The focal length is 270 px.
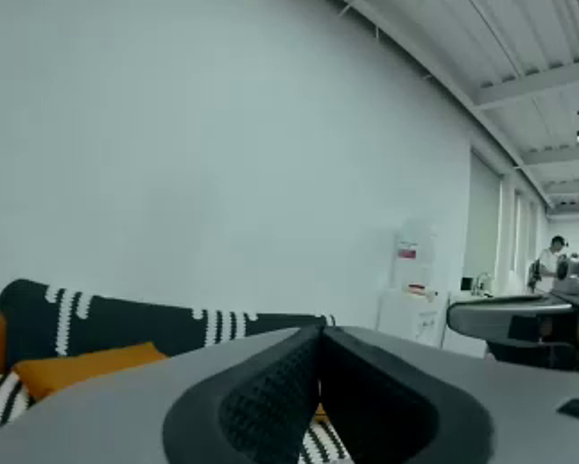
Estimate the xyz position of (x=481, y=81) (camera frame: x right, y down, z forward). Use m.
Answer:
(1.902, -1.472, 2.037)

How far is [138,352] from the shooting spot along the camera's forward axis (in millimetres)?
977

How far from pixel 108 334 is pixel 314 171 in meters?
1.254

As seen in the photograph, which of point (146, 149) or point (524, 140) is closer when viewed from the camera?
point (146, 149)

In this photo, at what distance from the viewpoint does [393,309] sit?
1640 mm

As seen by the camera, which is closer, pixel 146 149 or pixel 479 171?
pixel 146 149

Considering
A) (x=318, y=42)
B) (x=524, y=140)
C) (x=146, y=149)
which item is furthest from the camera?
(x=524, y=140)

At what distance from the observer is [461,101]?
7.124 feet

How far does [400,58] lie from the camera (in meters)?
1.871

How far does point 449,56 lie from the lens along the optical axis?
1.881 m

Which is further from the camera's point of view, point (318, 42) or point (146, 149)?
point (318, 42)

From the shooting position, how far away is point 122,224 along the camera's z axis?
104.3 cm

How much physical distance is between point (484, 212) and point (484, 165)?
65.1cm

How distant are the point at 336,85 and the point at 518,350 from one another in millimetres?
1719

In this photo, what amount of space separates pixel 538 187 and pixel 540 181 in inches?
4.55

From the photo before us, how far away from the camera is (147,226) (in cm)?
109.5

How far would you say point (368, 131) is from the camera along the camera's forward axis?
5.550 feet

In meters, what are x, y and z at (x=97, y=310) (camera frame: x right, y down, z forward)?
(-0.749, 0.322, 0.951)

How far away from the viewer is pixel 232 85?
4.041ft

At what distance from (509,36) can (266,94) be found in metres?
2.065

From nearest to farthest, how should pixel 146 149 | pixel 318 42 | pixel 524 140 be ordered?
pixel 146 149 < pixel 318 42 < pixel 524 140

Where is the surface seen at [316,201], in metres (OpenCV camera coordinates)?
(0.150, -0.170, 1.500)

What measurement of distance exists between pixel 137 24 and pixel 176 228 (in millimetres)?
987
